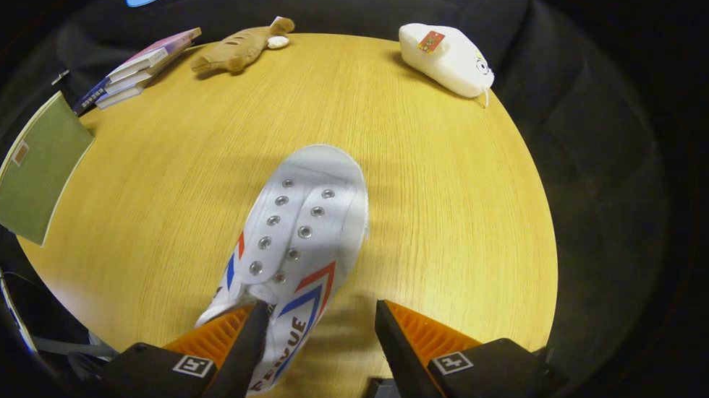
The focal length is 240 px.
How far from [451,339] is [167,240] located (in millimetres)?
244

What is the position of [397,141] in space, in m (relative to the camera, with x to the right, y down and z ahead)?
(0.050, -0.074, 0.259)

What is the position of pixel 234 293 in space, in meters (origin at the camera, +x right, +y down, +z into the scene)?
(-0.071, 0.065, 0.119)

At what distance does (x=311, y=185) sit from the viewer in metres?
0.17

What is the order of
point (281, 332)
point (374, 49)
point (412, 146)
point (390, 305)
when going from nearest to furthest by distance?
point (281, 332)
point (390, 305)
point (412, 146)
point (374, 49)

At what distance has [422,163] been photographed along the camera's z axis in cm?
24.6

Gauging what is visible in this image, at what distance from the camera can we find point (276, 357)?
0.337 ft

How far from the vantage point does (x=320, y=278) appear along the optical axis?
13.5 centimetres

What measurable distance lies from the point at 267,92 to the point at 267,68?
0.11m

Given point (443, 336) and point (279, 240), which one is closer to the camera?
point (443, 336)

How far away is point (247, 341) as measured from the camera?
0.09 meters

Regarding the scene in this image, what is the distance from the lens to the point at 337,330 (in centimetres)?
15.2

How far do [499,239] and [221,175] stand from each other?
0.968 ft

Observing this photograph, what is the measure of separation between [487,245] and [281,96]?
0.33m

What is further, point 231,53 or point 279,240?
point 231,53

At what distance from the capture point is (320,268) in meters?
0.14

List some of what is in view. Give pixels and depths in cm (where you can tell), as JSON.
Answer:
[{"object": "booth", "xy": [578, 126]}, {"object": "green notebook", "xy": [39, 169]}, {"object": "white canvas shoe", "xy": [296, 234], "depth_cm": 14.6}, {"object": "light wood-grain bench", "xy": [433, 234], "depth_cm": 20.3}, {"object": "white plush toy", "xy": [448, 59], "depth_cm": 27.8}, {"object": "brown plush fish", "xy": [238, 48], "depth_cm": 30.3}]

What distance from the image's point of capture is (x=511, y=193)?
0.789ft
